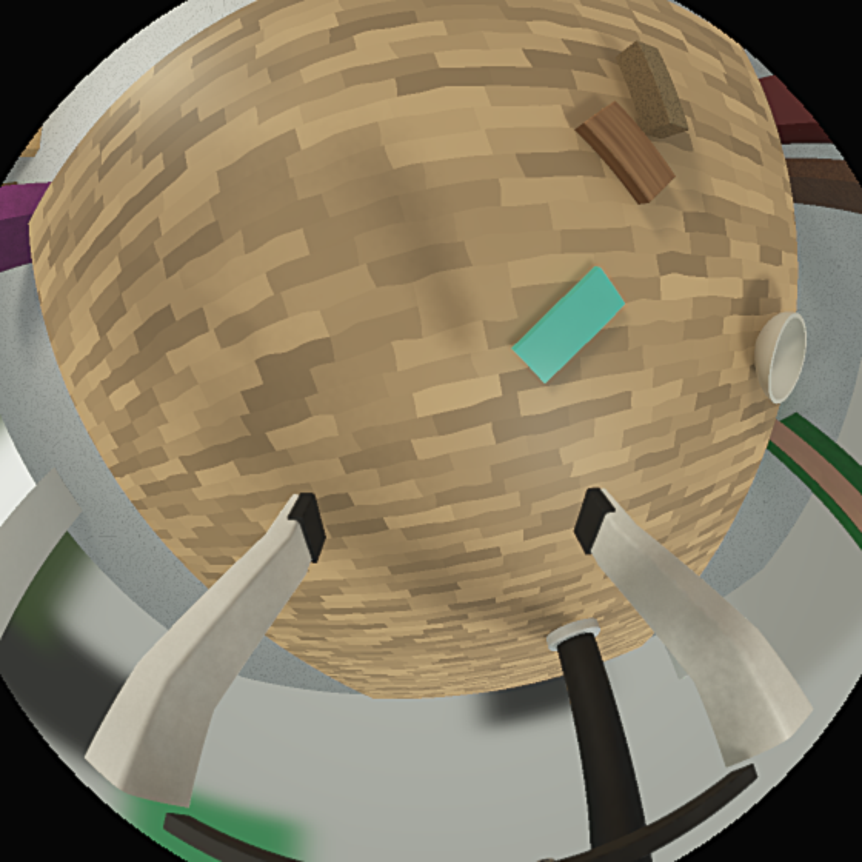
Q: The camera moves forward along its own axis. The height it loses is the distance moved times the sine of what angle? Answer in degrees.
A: 60°.
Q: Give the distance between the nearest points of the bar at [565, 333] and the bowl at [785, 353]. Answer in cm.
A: 15.6 centimeters.
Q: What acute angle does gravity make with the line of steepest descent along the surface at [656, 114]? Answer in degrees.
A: 0°.
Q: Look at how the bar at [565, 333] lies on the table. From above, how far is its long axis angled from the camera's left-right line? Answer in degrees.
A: 48°.
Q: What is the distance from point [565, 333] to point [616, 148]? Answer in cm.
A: 11.9 centimeters.
